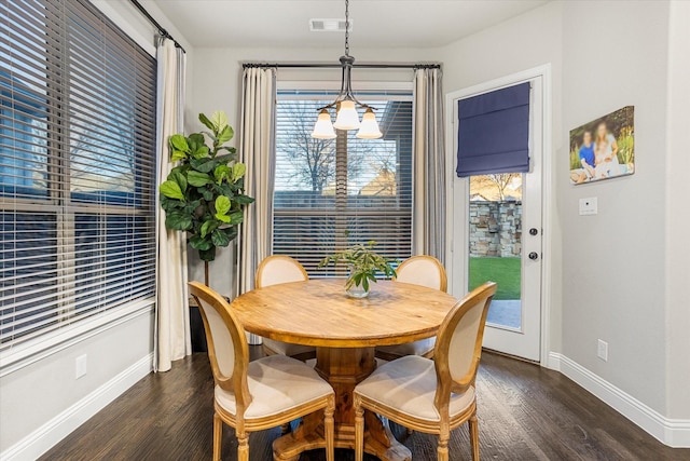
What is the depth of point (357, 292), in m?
2.051
